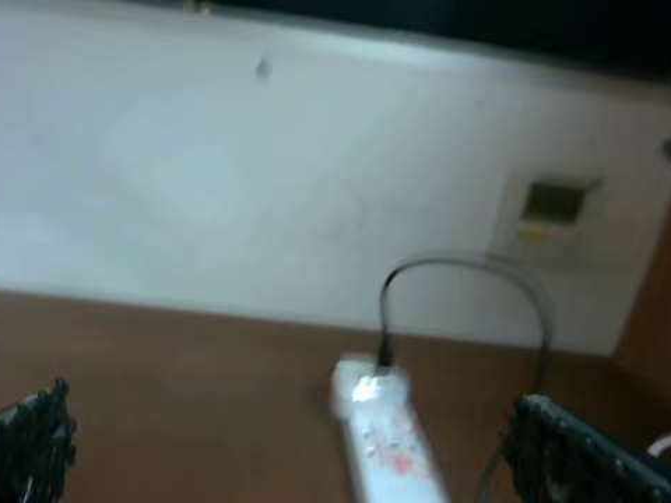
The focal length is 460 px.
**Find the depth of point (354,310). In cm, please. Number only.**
66.4

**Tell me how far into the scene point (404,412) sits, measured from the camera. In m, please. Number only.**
0.448

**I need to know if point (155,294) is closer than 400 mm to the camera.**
no

